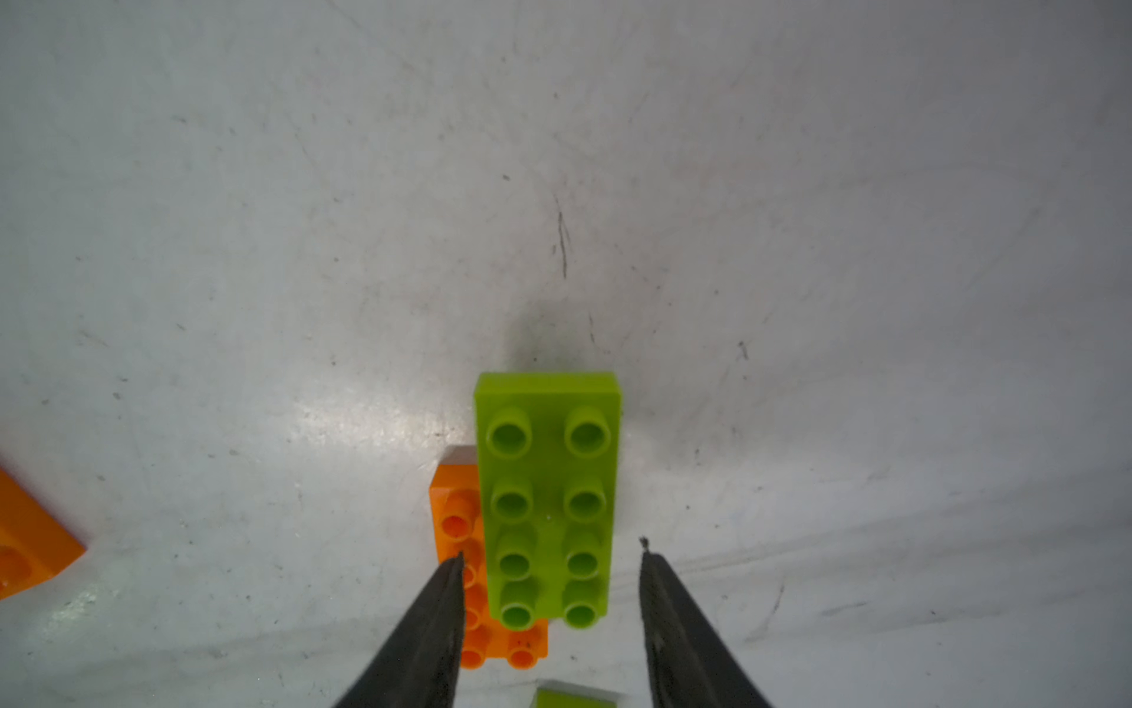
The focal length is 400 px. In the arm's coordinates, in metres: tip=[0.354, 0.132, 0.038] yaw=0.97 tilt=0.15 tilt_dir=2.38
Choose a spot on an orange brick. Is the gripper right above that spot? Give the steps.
Orange brick: pixel (455, 521)
Going straight down, the gripper lands at: (557, 568)
Gap right in the picture ≈ -0.027 m
Gap up in the picture ≈ 0.006 m
Picture right, in the arm's axes = (cos(yaw), sin(yaw)) = (cos(0.97), sin(0.97)) = (0.565, 0.825)
Picture up, in the arm's axes = (-sin(yaw), cos(yaw)) = (-0.825, 0.565)
Move = gap right × picture right + gap up × picture up = -0.027 × (0.565, 0.825) + 0.006 × (-0.825, 0.565) = (-0.020, -0.019) m
Target = tip + move = (0.354, 0.132) + (-0.020, -0.019) = (0.334, 0.113) m
Length of the move = √((-0.020)² + (-0.019)²) = 0.028 m
Lined up (within 0.02 m)? 0.028 ≥ 0.02, so no
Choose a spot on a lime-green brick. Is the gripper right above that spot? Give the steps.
Lime-green brick: pixel (548, 491)
Going straight down, the gripper lands at: (557, 568)
Gap right in the picture ≈ -0.002 m
Gap up in the picture ≈ 0.021 m
Picture right, in the arm's axes = (cos(yaw), sin(yaw)) = (cos(0.97), sin(0.97)) = (0.565, 0.825)
Picture up, in the arm's axes = (-sin(yaw), cos(yaw)) = (-0.825, 0.565)
Move = gap right × picture right + gap up × picture up = -0.002 × (0.565, 0.825) + 0.021 × (-0.825, 0.565) = (-0.018, 0.010) m
Target = tip + move = (0.354, 0.132) + (-0.018, 0.010) = (0.336, 0.142) m
Length of the move = √((-0.018)² + 0.010²) = 0.021 m
Lined up (within 0.02 m)? 0.021 ≥ 0.02, so no
